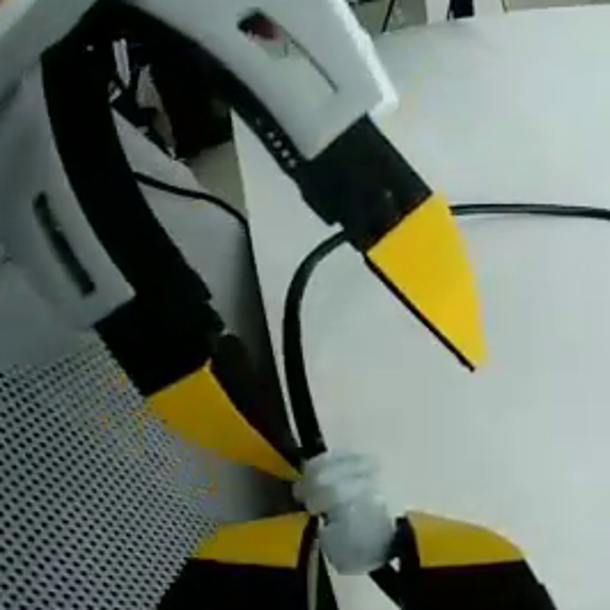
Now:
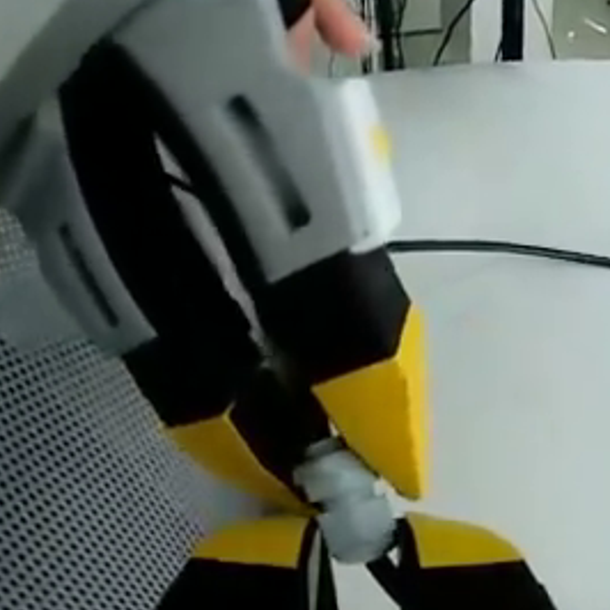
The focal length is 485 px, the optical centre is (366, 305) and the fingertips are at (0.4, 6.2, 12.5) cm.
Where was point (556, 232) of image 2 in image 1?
[524, 187]
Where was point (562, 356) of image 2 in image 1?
[544, 313]
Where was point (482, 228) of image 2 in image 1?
[449, 192]
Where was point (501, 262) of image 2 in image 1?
[474, 223]
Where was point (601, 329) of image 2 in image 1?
[582, 282]
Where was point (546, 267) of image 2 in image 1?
[522, 222]
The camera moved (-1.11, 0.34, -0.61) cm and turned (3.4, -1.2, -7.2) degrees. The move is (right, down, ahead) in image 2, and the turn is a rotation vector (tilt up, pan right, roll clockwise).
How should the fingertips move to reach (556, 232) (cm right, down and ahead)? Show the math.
In image 1: (524, 187)
Lens distortion: too large to triangulate
Depth: about 32.2 cm
Right of the camera: about 13.4 cm
Down from the camera: about -5.2 cm
Offset = (right, down, depth) - fingertips = (13.4, -5.2, 32.2) - (0.4, 6.2, 12.5) = (13.0, -11.4, 19.7) cm
Is that point where the fingertips would close? no
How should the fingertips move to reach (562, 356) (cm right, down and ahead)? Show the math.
In image 1: (544, 313)
Lens distortion: too large to triangulate
Depth: about 25.4 cm
Right of the camera: about 11.0 cm
Down from the camera: about 2.8 cm
Offset = (right, down, depth) - fingertips = (11.0, 2.8, 25.4) - (0.4, 6.2, 12.5) = (10.6, -3.4, 12.9) cm
Is that point where the fingertips would close? no
